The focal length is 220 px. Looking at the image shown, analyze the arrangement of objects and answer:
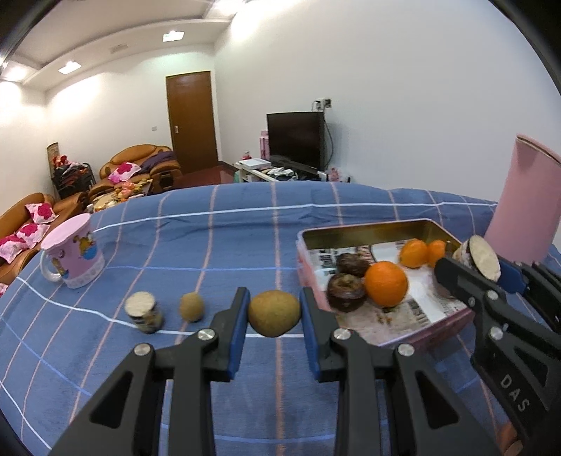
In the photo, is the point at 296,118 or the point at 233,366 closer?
the point at 233,366

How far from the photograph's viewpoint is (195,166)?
3.991 m

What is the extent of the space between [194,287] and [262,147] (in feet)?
7.433

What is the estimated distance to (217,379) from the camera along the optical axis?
66 mm

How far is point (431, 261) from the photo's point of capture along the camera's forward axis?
0.216 meters

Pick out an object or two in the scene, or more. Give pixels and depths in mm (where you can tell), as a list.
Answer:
- pink cartoon mug (73, 253)
- small brown fruit (191, 306): 181 mm
- blue checked cloth (227, 239): 284 mm
- brown kiwi-like fruit (274, 313): 100 mm
- pink tin box (371, 236): 251 mm

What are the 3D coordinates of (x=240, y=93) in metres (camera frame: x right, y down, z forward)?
(-0.490, -2.114, 2.569)

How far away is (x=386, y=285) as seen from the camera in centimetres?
17.1

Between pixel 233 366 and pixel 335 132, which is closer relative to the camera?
pixel 233 366

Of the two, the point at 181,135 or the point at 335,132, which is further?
the point at 181,135

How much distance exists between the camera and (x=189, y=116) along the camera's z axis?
3.462 meters

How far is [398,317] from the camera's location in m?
0.173

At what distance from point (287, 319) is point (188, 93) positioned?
4544 mm

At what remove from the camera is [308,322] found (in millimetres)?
89

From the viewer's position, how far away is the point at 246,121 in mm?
2693

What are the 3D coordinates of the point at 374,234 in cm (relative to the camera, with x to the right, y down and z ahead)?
(12.7, -0.7, 25.0)

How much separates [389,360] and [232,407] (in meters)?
0.117

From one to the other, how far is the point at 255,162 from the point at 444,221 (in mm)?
2047
